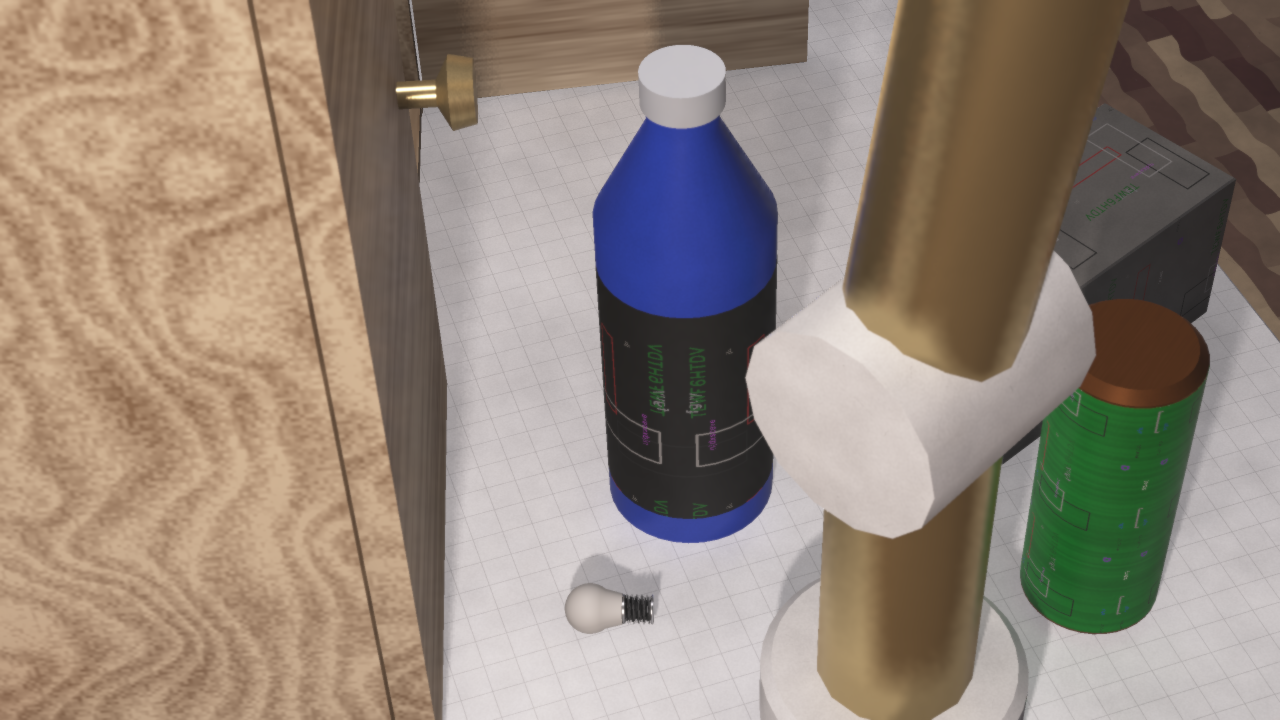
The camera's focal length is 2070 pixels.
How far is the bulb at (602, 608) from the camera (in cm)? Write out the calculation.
Actual size ≈ 3.4 cm
Endpoints: (565, 608), (653, 608)
Apparent size = 653 - 565 = 88 px
Depth = focal length * actual size / apparent size = 2070 * 3.4 / 88 = 80.0 cm
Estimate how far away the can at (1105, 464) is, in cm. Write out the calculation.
Actual size ≈ 5.2 cm
Endpoints: (1038, 449), (1182, 482)
Apparent size = sqrt((1182 - 1038)^2 + (482 - 449)^2) = 148 px
Depth = focal length * actual size / apparent size = 2070 * 5.2 / 148 = 72.7 cm
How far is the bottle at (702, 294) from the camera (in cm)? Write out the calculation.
Actual size ≈ 6.6 cm
Endpoints: (597, 294), (776, 294)
Apparent size = 776 - 597 = 179 px
Depth = focal length * actual size / apparent size = 2070 * 6.6 / 179 = 76.3 cm
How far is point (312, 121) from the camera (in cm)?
55.1
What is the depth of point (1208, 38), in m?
2.59
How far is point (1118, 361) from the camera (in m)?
0.71
